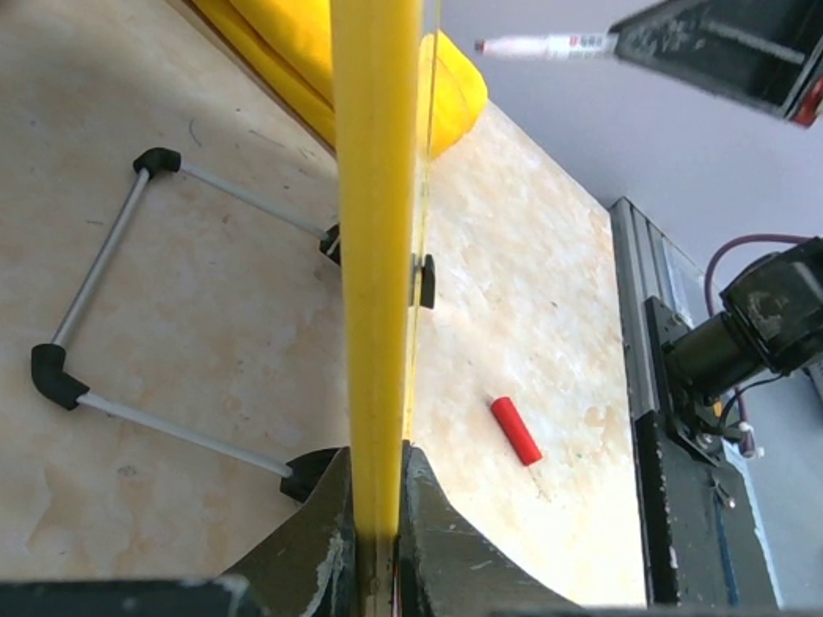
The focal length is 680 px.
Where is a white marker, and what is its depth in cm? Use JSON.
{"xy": [567, 46], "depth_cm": 30.4}
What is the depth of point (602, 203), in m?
0.845
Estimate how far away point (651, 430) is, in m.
0.517
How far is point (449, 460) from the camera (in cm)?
35.3
